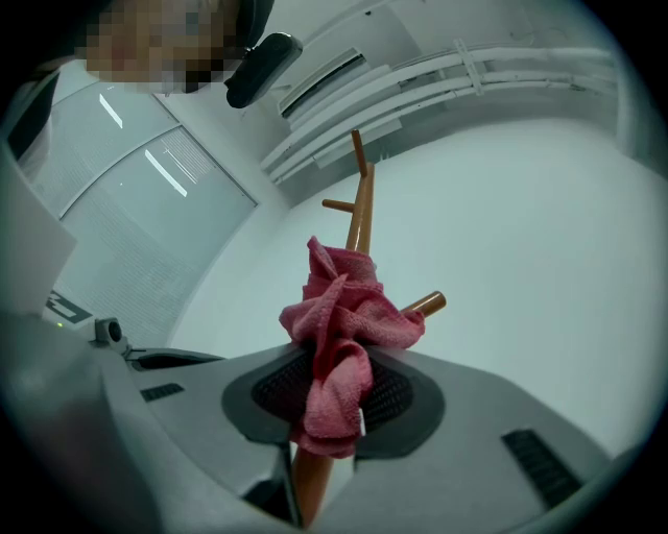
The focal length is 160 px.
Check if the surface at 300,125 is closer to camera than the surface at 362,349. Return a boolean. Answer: false
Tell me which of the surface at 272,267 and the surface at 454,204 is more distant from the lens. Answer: the surface at 272,267
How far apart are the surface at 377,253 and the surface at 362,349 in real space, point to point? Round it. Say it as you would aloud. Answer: forty-three centimetres
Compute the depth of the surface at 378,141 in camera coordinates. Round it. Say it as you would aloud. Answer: ninety-eight centimetres
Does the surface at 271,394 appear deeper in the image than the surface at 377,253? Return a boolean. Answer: false
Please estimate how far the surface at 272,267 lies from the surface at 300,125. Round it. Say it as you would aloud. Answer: one hundred six centimetres
